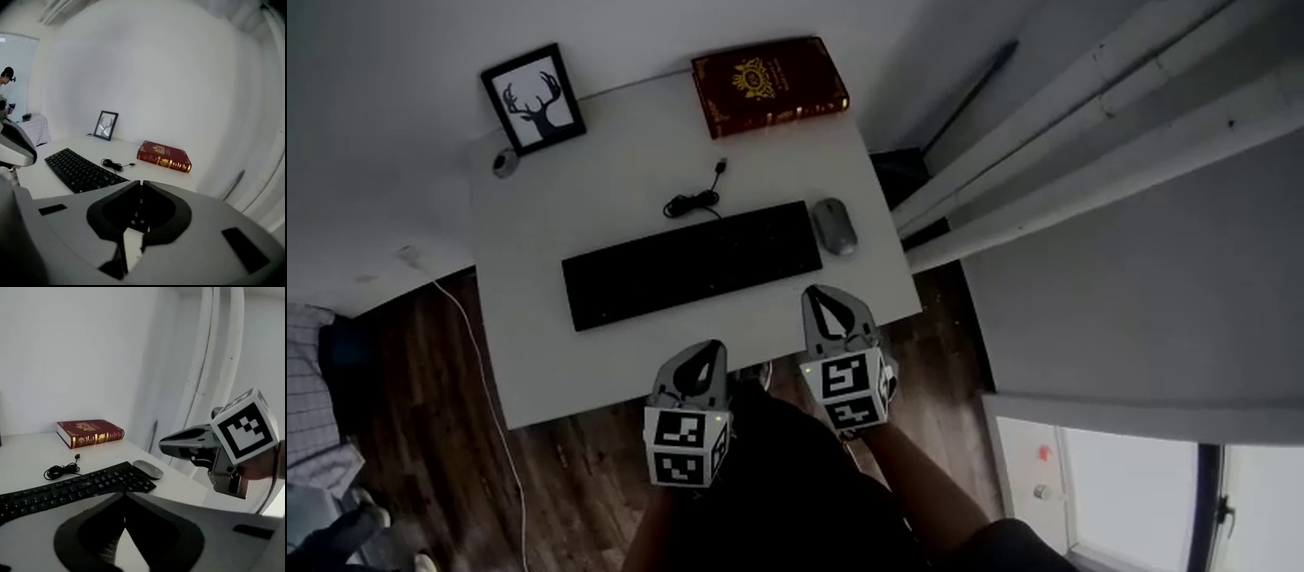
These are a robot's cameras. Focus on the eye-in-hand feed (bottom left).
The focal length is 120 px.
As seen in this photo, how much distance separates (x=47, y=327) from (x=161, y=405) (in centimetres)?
94.6

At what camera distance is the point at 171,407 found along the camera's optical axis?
3.320ft

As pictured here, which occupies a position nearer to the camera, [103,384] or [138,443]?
[103,384]

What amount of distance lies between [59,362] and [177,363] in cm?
85.0

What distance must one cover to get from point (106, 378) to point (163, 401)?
0.583 m

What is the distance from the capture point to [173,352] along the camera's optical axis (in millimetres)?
932

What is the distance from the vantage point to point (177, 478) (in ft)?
1.339

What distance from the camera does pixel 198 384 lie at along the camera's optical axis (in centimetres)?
69.2

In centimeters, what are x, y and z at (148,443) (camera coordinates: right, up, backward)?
(6.0, -13.8, -119.1)

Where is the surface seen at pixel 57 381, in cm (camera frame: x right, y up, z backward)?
(-34.8, 20.7, -41.5)

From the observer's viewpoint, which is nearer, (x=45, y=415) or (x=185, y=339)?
(x=45, y=415)

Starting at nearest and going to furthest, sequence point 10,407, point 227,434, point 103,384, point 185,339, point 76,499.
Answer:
point 227,434 < point 76,499 < point 10,407 < point 103,384 < point 185,339

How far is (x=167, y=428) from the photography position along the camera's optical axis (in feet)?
3.480

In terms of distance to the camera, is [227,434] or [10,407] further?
[10,407]

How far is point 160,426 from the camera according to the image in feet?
3.625

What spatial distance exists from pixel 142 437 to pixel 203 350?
2.552 feet

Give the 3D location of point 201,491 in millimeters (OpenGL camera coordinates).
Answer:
(199, -199, -373)

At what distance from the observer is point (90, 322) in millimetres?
415

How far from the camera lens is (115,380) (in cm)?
65.0

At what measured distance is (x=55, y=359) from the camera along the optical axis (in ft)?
1.230

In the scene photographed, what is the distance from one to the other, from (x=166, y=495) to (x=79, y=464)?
27.0cm

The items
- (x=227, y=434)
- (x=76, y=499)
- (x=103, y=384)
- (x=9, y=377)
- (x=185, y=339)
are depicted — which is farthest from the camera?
(x=185, y=339)

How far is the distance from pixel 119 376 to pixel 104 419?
0.268 m
